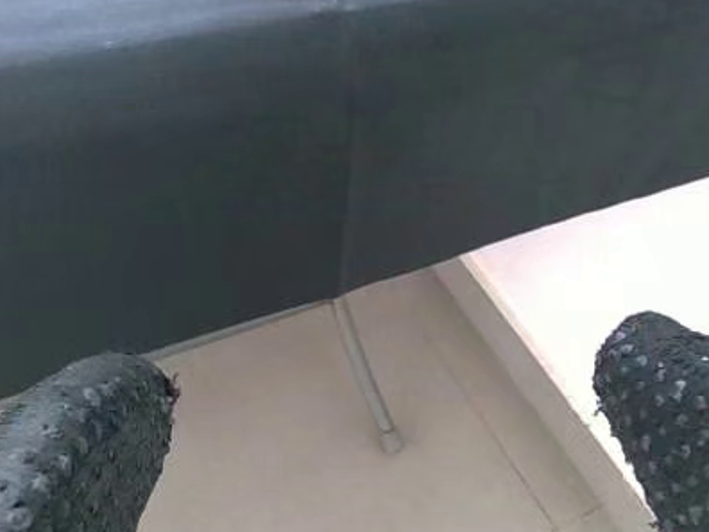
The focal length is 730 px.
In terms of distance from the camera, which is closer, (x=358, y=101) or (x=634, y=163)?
(x=358, y=101)

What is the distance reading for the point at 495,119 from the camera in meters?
0.297

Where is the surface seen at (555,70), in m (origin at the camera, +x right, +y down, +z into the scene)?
(0.079, -0.077, 0.293)

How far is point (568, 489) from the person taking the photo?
900mm

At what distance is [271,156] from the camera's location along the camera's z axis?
0.854 ft

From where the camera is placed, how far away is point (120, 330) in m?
0.295

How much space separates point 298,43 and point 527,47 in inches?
3.56

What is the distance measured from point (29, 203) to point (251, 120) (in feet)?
0.251

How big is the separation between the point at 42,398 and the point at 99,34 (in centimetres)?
18.2

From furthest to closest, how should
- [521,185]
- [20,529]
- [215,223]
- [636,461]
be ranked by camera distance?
1. [521,185]
2. [215,223]
3. [636,461]
4. [20,529]

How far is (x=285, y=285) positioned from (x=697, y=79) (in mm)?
205

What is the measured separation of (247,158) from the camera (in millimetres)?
257

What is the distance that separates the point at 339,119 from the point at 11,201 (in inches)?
4.41

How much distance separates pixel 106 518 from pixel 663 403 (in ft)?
0.211

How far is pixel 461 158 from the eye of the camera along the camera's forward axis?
30.3 centimetres

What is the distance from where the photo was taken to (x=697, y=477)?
79mm

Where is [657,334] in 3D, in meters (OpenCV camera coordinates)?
(0.039, 0.009, 0.093)

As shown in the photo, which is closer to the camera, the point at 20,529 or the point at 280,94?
the point at 20,529

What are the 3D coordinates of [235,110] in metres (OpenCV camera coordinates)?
(-0.039, -0.051, 0.243)

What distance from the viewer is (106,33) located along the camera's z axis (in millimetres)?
231

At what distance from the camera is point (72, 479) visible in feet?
0.224

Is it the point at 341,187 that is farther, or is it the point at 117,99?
the point at 341,187

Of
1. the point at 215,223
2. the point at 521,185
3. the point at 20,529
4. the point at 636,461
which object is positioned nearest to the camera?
the point at 20,529
